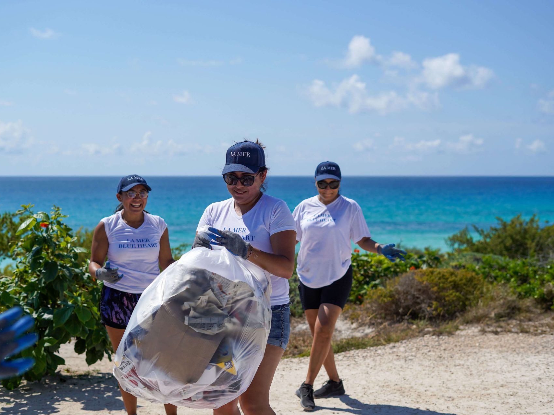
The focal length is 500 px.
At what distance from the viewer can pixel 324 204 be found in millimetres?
4710

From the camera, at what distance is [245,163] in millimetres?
2856

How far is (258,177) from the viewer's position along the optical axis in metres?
2.93

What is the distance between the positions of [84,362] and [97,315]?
4.94 feet

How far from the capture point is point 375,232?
34503mm

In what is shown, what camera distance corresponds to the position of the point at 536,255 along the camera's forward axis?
994 centimetres

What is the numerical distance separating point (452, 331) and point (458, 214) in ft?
149

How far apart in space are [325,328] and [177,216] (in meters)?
40.1

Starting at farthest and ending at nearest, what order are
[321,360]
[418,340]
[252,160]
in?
1. [418,340]
2. [321,360]
3. [252,160]

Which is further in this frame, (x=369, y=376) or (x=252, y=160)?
(x=369, y=376)

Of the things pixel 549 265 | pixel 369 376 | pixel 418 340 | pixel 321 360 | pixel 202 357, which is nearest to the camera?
pixel 202 357

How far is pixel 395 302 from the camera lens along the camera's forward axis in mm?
7211

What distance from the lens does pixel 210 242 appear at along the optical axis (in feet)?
8.61

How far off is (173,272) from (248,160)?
79 cm

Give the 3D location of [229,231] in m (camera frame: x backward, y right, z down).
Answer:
(-2.76, -0.26, 0.13)

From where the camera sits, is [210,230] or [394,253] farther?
[394,253]

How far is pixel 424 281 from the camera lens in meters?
7.15

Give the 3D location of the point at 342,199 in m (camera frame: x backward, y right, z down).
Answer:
(-4.68, 0.61, -0.07)

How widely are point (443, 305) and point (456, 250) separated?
5656 mm

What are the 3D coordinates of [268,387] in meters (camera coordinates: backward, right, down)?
(-2.78, -0.05, 1.00)

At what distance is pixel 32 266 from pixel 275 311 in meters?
2.63

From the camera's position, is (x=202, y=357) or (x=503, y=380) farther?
(x=503, y=380)

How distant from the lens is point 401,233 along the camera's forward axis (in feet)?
115
